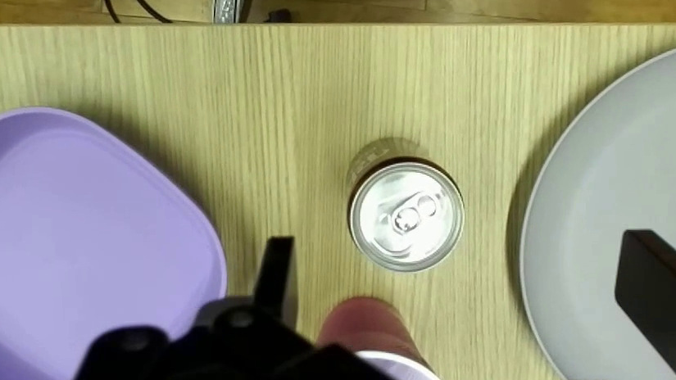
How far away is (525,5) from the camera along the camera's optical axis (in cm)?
106.8

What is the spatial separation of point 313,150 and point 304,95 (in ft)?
0.115

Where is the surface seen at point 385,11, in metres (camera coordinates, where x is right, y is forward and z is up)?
(0.085, 1.079, 0.321)

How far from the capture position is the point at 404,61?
1.226 feet

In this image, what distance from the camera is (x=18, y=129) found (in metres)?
0.369

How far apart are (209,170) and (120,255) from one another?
0.267 feet

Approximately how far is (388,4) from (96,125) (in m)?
0.820

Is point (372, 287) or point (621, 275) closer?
point (621, 275)

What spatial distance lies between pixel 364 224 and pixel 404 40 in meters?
0.146

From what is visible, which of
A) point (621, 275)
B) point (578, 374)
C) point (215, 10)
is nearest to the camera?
point (621, 275)

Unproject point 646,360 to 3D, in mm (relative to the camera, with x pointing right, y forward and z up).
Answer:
(209, 404, -116)

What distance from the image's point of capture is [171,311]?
400 mm

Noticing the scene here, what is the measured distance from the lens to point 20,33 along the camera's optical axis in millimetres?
371

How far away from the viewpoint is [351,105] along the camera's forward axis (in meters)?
0.378

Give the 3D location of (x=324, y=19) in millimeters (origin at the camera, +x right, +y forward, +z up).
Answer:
(-23, 1087, 308)

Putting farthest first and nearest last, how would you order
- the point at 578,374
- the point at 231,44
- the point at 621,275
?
the point at 578,374 > the point at 231,44 > the point at 621,275

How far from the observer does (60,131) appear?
37.7 centimetres

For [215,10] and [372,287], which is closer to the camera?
[372,287]

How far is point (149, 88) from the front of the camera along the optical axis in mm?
377

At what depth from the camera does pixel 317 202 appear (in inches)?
15.39

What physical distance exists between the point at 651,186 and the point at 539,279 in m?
0.093

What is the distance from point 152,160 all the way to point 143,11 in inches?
31.29
